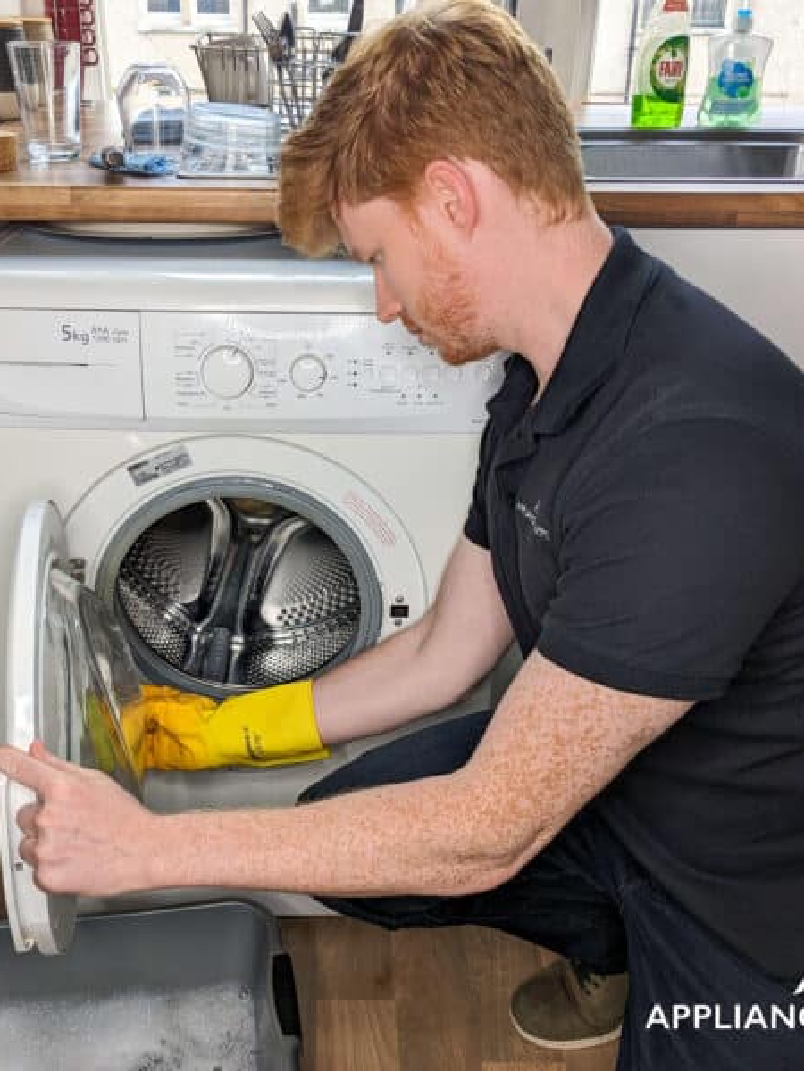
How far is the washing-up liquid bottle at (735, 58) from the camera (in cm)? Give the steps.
Edges: (747, 3), (728, 127)
Real size ≈ 21.7 cm
Size in the image = sqrt((747 - 728)^2 + (127 - 3)^2) = 125 px
Focal length ≈ 1200 px
Distance from the camera = focal length * real size / size in the image = 1200 * 21.7 / 125 = 208.3 cm
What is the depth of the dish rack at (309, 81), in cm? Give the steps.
Edges: (346, 32), (288, 129)
Real size ≈ 16.3 cm
Size in the image = sqrt((346 - 288)^2 + (129 - 32)^2) = 113 px
Distance from the camera = focal length * real size / size in the image = 1200 * 16.3 / 113 = 173.1 cm
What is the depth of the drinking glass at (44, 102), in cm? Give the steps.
Edges: (43, 40), (53, 163)
Real size ≈ 17.4 cm
Size in the image = sqrt((53 - 43)^2 + (163 - 40)^2) = 123 px
Distance from the camera = focal length * real size / size in the image = 1200 * 17.4 / 123 = 169.8 cm
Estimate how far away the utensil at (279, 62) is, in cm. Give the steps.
Edges: (261, 11), (293, 126)
Real size ≈ 17.4 cm
Size in the image = sqrt((293 - 261)^2 + (126 - 11)^2) = 119 px
Distance from the camera = focal length * real size / size in the image = 1200 * 17.4 / 119 = 175.5 cm
